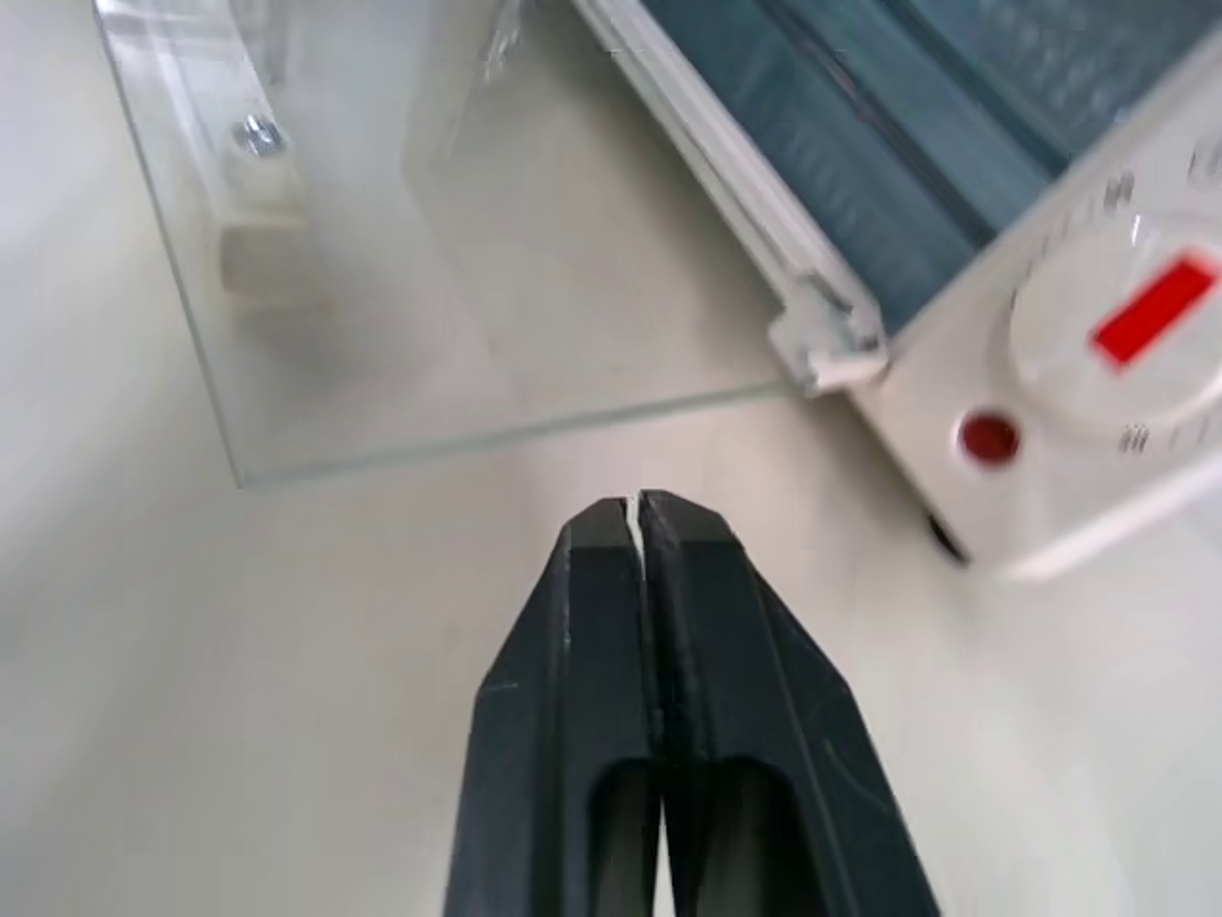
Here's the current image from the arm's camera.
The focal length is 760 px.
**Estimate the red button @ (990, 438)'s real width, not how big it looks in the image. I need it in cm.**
1.3 cm

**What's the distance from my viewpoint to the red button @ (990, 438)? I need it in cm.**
It's roughly 17.4 cm from the lens.

